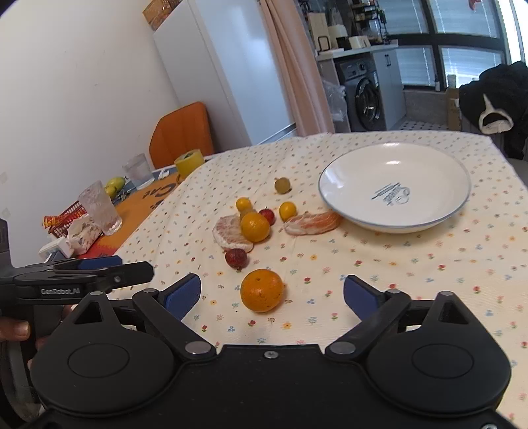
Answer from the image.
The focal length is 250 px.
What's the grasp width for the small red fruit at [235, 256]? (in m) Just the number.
0.03

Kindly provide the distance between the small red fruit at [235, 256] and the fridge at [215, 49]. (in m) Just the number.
0.97

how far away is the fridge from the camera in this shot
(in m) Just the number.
0.86

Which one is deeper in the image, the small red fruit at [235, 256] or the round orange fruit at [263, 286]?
small red fruit

